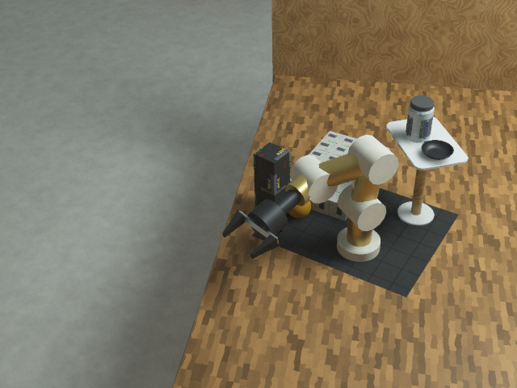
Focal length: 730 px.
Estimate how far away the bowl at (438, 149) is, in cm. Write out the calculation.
Physical size ≈ 7.7 cm
Endpoints: (422, 149), (453, 149)
Apparent size = 453 − 422 = 31 px
Depth = focal length × physical size ÷ apparent size = 730 × 7.7 ÷ 31 = 181.3 cm
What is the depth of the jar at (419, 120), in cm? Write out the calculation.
Physical size ≈ 11.6 cm
Endpoints: (416, 141), (423, 96)
Apparent size = √((423 − 416)² + (141 − 96)²) = 46 px
Depth = focal length × physical size ÷ apparent size = 730 × 11.6 ÷ 46 = 184.1 cm
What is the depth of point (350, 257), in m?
1.90
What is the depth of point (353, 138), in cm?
225.3
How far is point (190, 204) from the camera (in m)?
3.08
